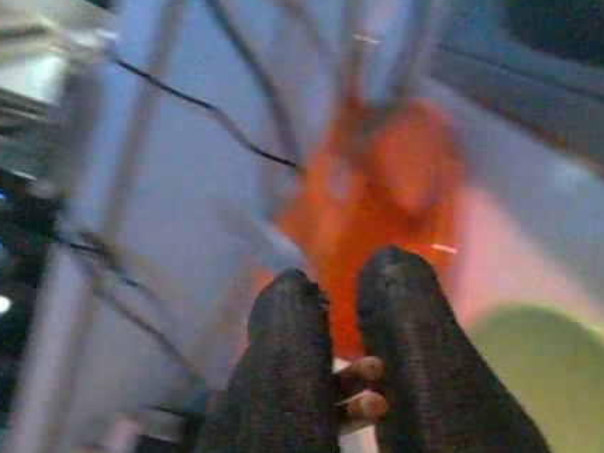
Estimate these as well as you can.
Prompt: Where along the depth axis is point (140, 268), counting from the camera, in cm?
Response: roughly 54.7 cm

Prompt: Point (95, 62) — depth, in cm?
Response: roughly 45.9 cm

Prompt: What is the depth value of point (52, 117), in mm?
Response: roughly 448 mm

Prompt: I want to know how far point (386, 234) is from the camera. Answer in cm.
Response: roughly 32.1 cm

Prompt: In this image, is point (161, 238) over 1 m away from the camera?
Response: no

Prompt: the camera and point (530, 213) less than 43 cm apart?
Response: yes

